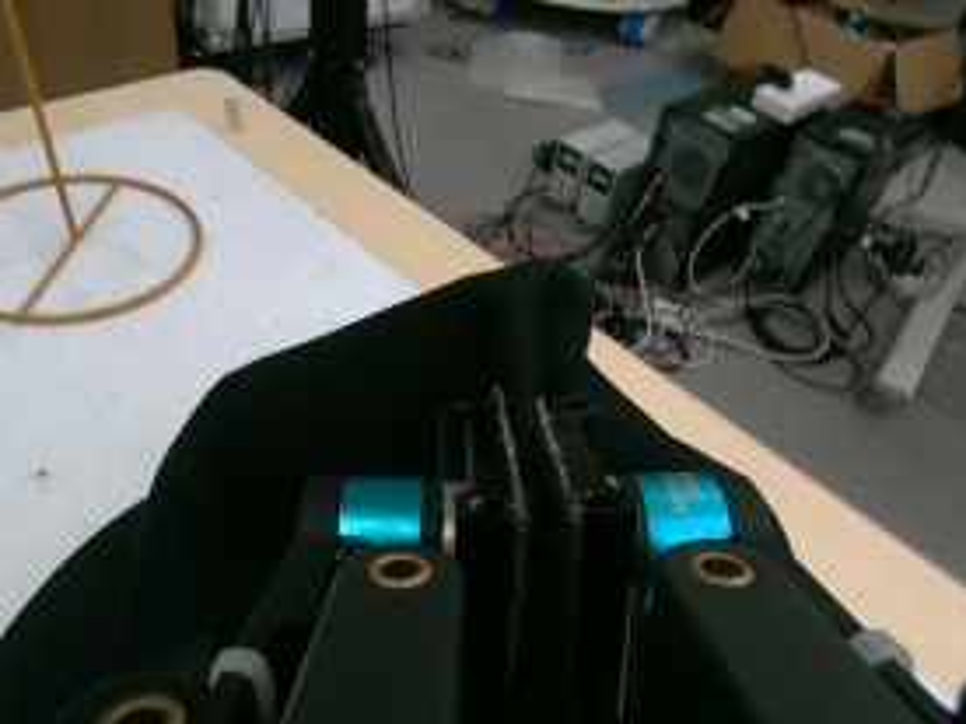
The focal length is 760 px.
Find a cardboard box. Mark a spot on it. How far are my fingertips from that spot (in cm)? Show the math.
Where the fingertips would meet: pixel (494, 462), depth ≈ 11.2 cm
Cardboard box: pixel (824, 36), depth ≈ 214.8 cm
Forward = object depth − fingertip depth = 214.8 − 11.2 = 203.6 cm
Right of the fingertips ≈ 110.0 cm
Down from the fingertips ≈ -109.3 cm
Total distance = √(forward² + right² + down²) = √(203.6² + 110.0² + (-109.3)²) = 255.9 cm
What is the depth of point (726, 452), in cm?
43.9
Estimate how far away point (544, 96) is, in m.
2.29
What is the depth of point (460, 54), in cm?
245.6
